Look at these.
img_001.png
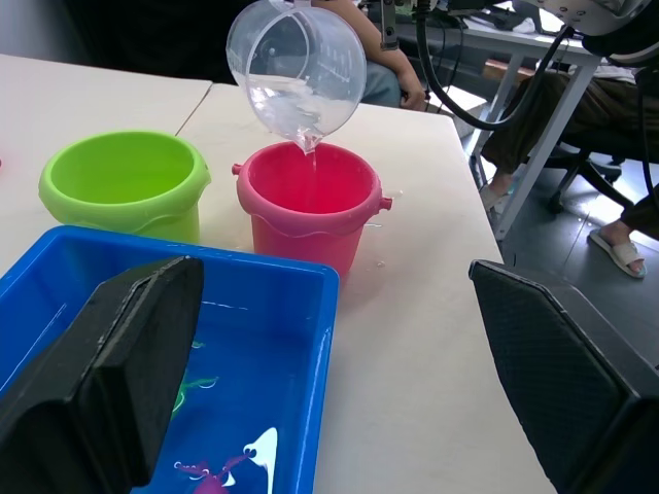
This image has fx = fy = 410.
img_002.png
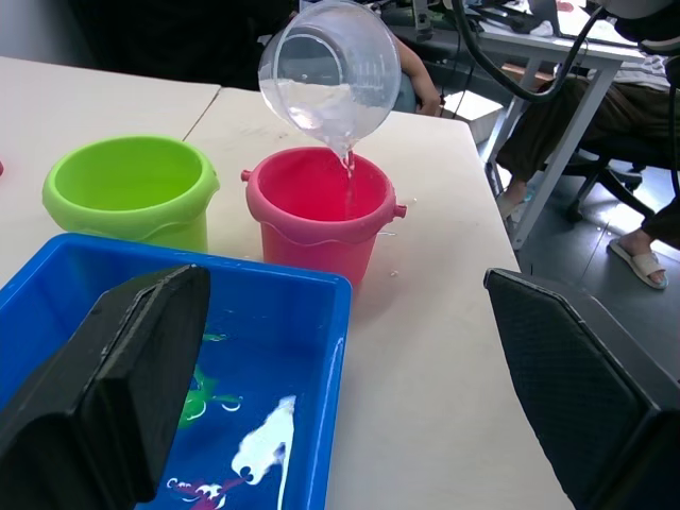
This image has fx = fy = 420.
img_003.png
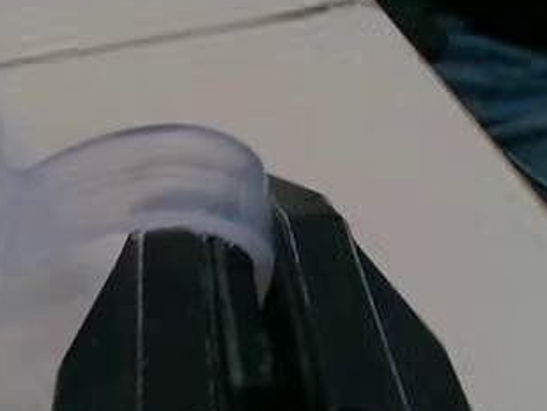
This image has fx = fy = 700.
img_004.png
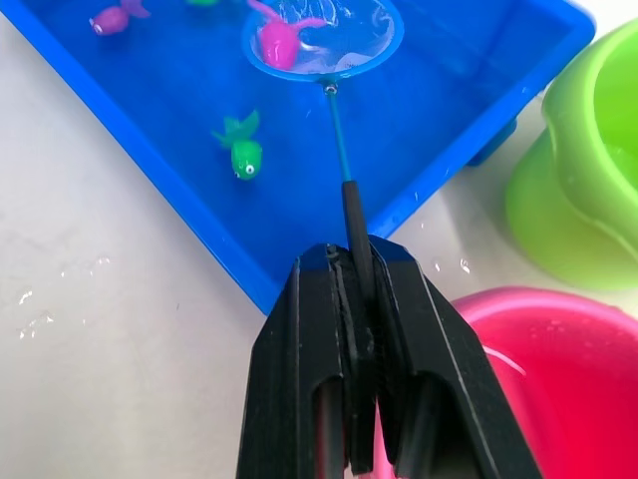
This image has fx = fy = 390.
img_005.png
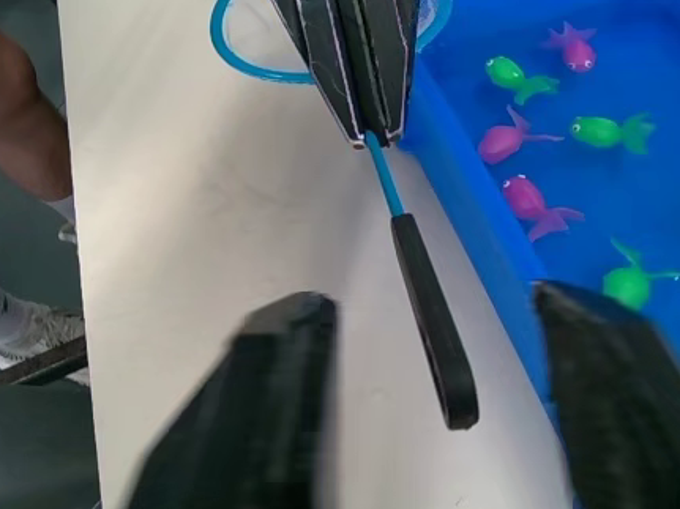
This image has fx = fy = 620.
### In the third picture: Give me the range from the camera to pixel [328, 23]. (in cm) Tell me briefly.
Pixel [328, 23] sits 28.8 cm from the camera.

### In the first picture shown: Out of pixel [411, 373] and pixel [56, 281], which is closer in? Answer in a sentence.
Of the two, pixel [411, 373] and pixel [56, 281], the one nearest the camera is pixel [56, 281].

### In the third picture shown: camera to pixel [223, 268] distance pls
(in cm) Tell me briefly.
The scene depth at pixel [223, 268] is 7.1 cm.

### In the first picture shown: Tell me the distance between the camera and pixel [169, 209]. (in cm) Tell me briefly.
The depth of pixel [169, 209] is 28.5 cm.

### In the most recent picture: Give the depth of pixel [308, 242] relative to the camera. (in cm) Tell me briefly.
The photo places pixel [308, 242] at a depth of 31.7 cm.

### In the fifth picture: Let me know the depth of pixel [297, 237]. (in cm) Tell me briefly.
Along the camera's viewing axis, pixel [297, 237] is 32.1 cm out.

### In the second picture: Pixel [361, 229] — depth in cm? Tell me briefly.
The distance from the camera to pixel [361, 229] is 29.6 cm.

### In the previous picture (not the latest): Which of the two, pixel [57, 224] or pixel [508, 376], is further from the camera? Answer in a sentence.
Comparing pixel [57, 224] with pixel [508, 376], the object at greater depth is pixel [57, 224].

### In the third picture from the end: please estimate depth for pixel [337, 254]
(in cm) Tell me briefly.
Pixel [337, 254] is at a depth of 7.2 cm.

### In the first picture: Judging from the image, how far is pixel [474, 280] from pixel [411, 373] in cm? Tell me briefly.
Pixel [474, 280] and pixel [411, 373] sit about 22.3 cm from each other.

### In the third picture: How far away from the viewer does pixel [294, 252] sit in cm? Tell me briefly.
The camera is separated from pixel [294, 252] by 7.1 cm.

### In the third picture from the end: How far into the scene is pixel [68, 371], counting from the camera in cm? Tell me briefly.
The distance between the lens and pixel [68, 371] is 6.2 cm.

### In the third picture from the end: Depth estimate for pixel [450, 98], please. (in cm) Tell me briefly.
Pixel [450, 98] appears at a camera distance of 27.0 cm.

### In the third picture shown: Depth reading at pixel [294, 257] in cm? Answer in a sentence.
Seen from the camera, pixel [294, 257] lies at a depth of 7.1 cm.

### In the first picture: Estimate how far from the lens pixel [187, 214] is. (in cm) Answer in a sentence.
The distance between the camera and pixel [187, 214] comes out to 30.5 cm.

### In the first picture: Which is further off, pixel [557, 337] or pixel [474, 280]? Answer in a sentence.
Of pixel [557, 337] and pixel [474, 280], the camera is farther from pixel [474, 280].

